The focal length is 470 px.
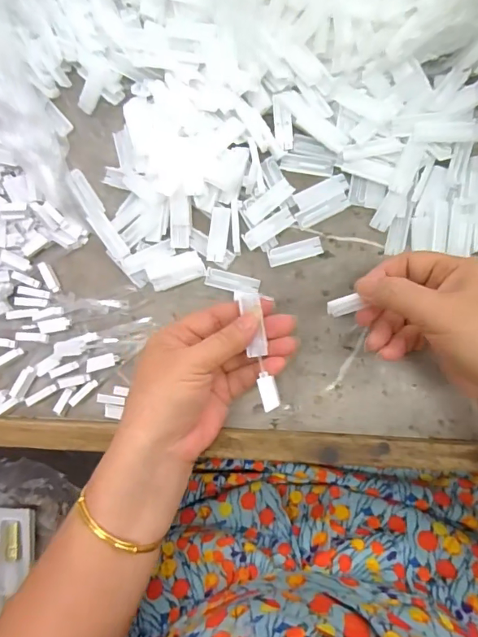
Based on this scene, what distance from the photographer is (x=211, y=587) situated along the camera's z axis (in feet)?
1.147

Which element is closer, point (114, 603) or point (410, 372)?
point (114, 603)

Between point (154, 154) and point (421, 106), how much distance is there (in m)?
0.201

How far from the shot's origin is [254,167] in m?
0.354

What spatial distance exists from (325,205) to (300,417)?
16.2 centimetres

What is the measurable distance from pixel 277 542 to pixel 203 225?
252 mm

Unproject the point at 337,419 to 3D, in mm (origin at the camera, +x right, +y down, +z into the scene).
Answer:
(73, 74, 345)

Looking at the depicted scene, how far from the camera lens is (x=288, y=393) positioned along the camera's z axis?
347 mm

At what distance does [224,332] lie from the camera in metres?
0.297

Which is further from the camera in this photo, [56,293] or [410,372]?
[56,293]

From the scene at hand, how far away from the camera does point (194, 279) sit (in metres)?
0.362

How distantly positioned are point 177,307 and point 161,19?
22.3 cm

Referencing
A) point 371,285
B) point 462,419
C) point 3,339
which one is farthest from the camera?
point 3,339

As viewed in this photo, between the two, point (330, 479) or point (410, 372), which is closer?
point (410, 372)

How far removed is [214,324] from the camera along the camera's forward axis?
31.9cm

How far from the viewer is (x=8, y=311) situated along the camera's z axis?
372 millimetres

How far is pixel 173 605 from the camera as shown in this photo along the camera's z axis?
1.166 ft

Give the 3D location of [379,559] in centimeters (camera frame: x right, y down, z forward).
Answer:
(10.3, 17.7, 34.5)

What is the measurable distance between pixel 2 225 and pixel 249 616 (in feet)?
1.068

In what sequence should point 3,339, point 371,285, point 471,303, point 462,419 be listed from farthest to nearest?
1. point 3,339
2. point 462,419
3. point 371,285
4. point 471,303

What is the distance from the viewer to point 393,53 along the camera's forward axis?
0.324 meters

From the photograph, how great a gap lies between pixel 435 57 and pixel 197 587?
426mm

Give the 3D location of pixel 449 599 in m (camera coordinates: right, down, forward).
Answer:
(0.151, 0.201, 0.337)
